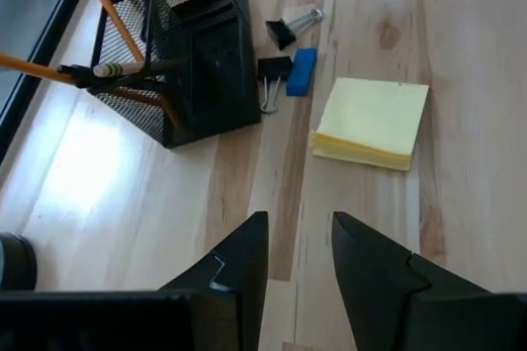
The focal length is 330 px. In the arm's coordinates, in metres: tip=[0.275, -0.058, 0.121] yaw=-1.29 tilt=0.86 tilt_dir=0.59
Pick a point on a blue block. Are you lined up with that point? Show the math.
Blue block: pixel (300, 71)
Spot straight below the gripper: (359, 281)
Gap right in the picture ≈ -0.030 m
Gap up in the picture ≈ 0.187 m
Picture right, in the arm's axes = (cos(yaw), sin(yaw)) = (cos(-1.29), sin(-1.29)) = (0.277, -0.961)
Picture up, in the arm's axes = (-sin(yaw), cos(yaw)) = (0.961, 0.277)
Move = gap right × picture right + gap up × picture up = -0.030 × (0.277, -0.961) + 0.187 × (0.961, 0.277) = (0.171, 0.081) m
New position = tip + move = (0.275, -0.058) + (0.171, 0.081) = (0.446, 0.023) m
Length of the move = √(0.171² + 0.081²) = 0.189 m
Lined up (within 0.02 m)? 0.189 ≥ 0.02, so no
